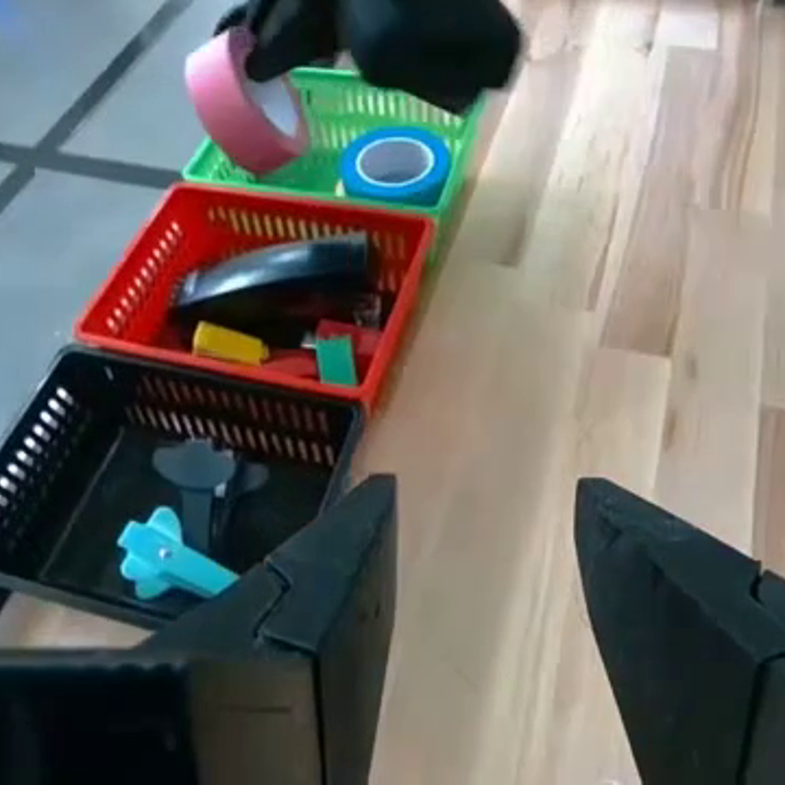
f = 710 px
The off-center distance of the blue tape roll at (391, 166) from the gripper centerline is 31mm to the left.
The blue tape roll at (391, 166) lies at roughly 392mm from the camera.
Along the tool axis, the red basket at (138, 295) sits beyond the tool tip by 267mm.
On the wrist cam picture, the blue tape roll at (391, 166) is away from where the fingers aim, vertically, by 44mm up.
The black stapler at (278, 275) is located 269mm from the end effector's fingertips.
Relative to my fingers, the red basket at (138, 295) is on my left.
